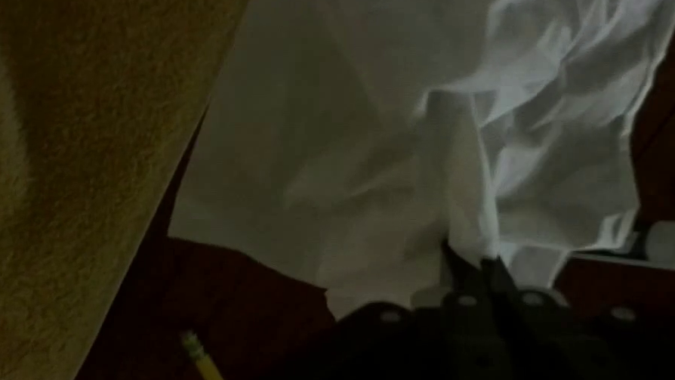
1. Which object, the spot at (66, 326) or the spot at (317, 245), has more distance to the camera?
The spot at (66, 326).
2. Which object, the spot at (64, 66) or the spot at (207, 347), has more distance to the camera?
The spot at (207, 347).
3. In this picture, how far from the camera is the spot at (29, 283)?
239 mm or so.
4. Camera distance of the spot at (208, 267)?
About 258 mm from the camera.
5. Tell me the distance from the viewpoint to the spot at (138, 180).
That's 244 mm.
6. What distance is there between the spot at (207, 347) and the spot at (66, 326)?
Around 61 mm, point to point.
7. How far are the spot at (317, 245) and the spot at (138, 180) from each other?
roughly 111 mm
